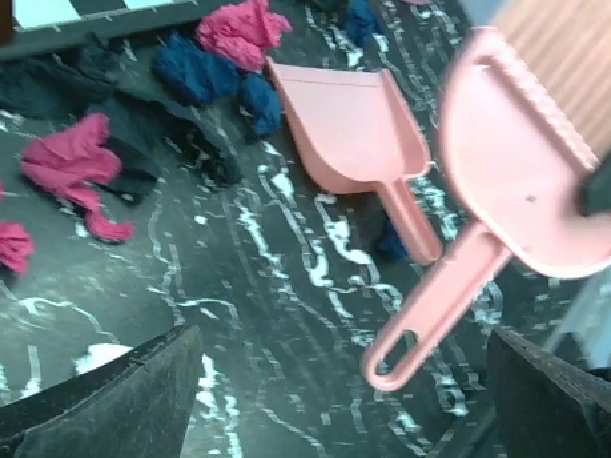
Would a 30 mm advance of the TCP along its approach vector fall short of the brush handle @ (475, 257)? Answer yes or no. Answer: Yes
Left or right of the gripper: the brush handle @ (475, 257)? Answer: Right
